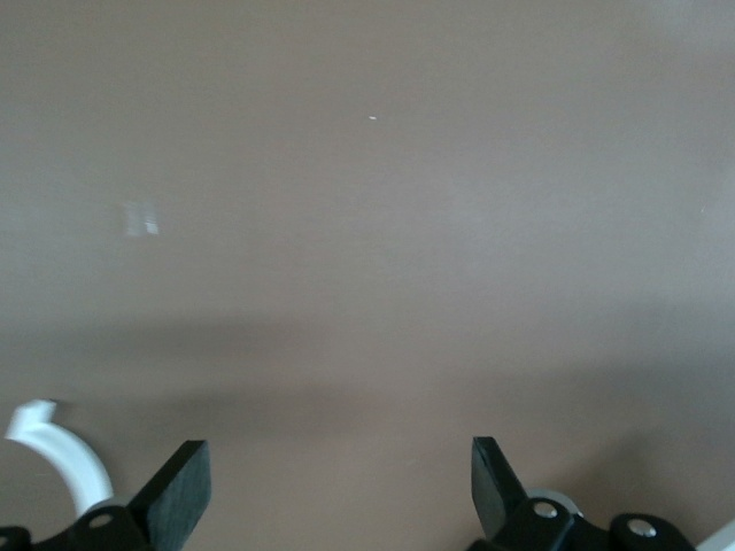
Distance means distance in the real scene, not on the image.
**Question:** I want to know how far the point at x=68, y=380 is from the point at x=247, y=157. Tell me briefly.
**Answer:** roughly 0.238 metres

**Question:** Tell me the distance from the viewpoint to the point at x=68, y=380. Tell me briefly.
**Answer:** About 0.366 metres from the camera.

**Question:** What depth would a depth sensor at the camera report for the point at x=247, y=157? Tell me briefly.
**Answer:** Looks like 0.375 metres.

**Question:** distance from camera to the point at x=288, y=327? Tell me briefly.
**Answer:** Approximately 0.383 metres.

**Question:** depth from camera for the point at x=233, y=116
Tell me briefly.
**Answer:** 0.373 metres or so.

